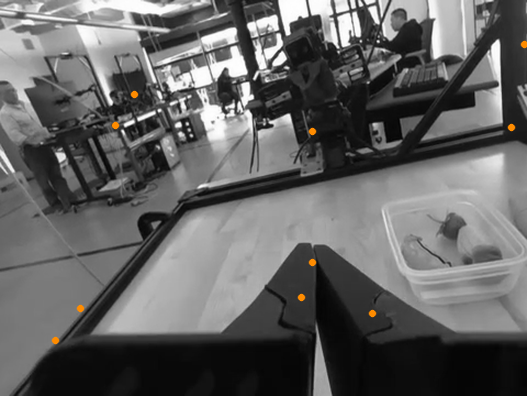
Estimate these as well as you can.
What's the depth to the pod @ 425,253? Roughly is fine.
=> 39cm.
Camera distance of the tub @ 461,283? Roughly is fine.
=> 33cm.
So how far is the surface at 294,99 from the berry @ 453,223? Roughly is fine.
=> 31cm.
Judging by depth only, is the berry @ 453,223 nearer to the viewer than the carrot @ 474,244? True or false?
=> False.
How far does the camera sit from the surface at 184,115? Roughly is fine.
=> 518cm.
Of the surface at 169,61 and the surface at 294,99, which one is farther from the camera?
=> The surface at 169,61.
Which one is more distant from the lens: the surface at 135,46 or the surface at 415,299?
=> The surface at 135,46.
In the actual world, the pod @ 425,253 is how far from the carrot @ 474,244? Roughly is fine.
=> 5cm.
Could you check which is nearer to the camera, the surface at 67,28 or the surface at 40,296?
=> The surface at 40,296.
